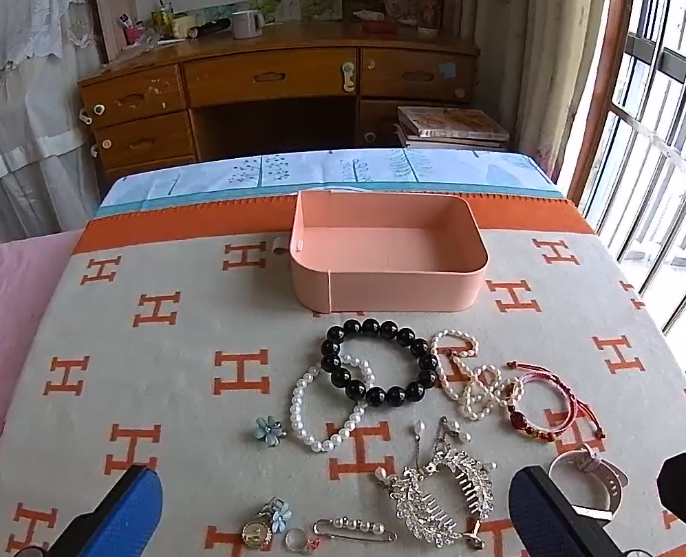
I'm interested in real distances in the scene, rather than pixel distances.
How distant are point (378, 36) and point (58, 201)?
112.6 centimetres

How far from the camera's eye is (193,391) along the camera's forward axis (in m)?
0.32

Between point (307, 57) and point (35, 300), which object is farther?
point (307, 57)

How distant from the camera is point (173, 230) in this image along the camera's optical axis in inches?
18.99

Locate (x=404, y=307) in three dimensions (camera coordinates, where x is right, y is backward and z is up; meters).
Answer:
(0.054, -0.374, -0.025)

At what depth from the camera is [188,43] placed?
1.20 meters

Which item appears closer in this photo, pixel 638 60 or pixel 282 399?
pixel 282 399

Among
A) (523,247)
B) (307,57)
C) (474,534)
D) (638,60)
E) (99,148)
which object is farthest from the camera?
(99,148)

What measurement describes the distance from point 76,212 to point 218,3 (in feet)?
3.13

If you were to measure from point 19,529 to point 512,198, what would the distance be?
651mm

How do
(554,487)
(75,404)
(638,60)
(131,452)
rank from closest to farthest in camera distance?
1. (554,487)
2. (131,452)
3. (75,404)
4. (638,60)

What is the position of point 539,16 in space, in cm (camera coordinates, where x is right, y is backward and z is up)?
(41.1, -70.6, 57.8)

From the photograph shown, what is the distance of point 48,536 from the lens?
215mm

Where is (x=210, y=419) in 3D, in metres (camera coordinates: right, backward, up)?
(-0.102, -0.298, -0.105)

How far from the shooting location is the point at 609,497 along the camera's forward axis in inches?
9.45

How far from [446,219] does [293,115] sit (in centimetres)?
123.0

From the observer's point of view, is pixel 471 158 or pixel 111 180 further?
pixel 111 180

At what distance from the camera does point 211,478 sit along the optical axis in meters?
0.26

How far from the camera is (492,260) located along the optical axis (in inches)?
17.12

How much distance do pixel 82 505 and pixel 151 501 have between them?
9.02 inches

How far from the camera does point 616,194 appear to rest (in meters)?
0.89

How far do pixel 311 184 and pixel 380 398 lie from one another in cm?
33.7

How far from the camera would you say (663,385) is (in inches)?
12.30
